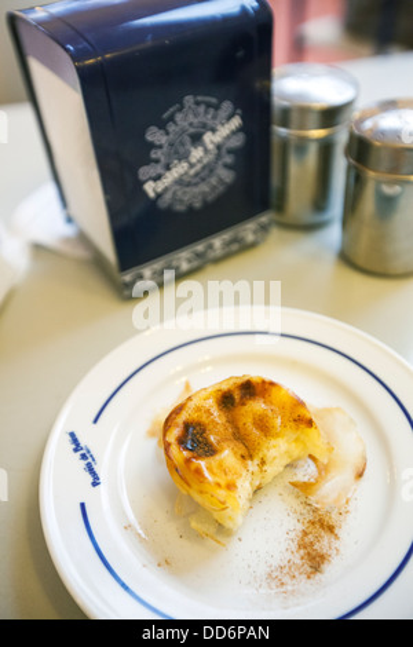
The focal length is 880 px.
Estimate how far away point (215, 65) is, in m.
0.468
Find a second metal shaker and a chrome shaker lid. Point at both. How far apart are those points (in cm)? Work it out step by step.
Second metal shaker: at (310, 142), depth ≈ 52.0 cm
Chrome shaker lid: at (311, 97), depth ≈ 51.5 cm
Offset across the image ≈ 2.6 cm
Depth offset = 52.0 - 51.5 = 0.5 cm
Distance = sqrt(offset across the image^2 + depth offset^2) = sqrt(2.6^2 + 0.5^2) = 2.6 cm
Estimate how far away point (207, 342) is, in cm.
47.7
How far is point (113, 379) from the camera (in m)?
0.457
